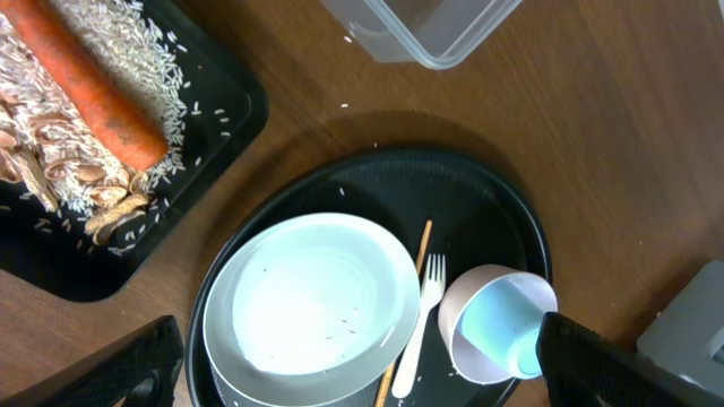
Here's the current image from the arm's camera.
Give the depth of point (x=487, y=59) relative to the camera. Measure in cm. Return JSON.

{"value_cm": 32.5}

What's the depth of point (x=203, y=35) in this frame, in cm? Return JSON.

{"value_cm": 24.5}

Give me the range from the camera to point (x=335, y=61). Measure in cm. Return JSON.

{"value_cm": 28.4}

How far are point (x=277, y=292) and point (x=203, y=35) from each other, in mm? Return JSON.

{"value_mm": 205}

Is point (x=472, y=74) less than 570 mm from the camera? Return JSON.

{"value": true}

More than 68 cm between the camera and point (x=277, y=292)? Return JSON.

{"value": false}

